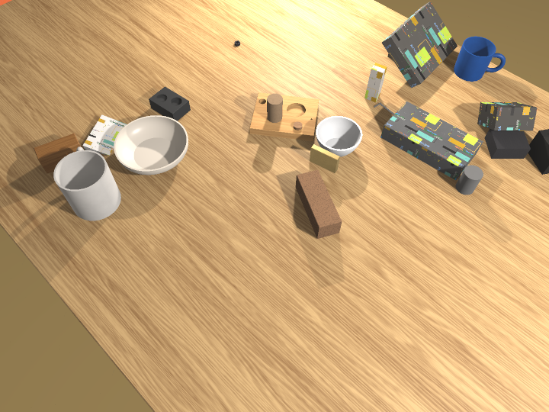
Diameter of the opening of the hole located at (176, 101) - 2.5 centimetres
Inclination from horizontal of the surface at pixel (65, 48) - 0 deg
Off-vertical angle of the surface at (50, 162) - 0 deg
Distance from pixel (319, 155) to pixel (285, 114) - 13.9 centimetres
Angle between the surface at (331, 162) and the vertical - 0 deg
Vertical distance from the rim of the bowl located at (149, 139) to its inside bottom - 3.4 centimetres
